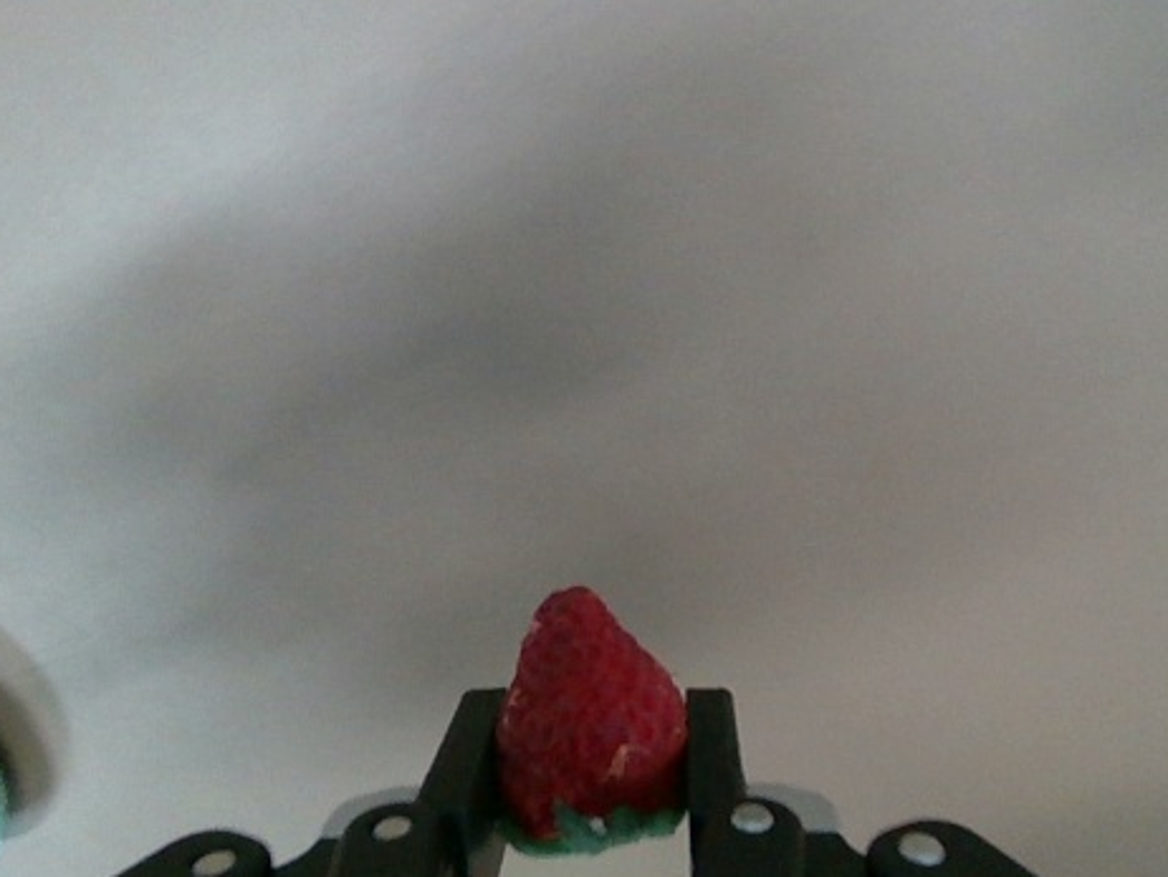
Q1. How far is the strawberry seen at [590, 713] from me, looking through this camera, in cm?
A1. 13.7 cm

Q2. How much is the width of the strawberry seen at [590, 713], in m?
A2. 0.027 m

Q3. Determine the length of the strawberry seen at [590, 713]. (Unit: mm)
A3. 38 mm

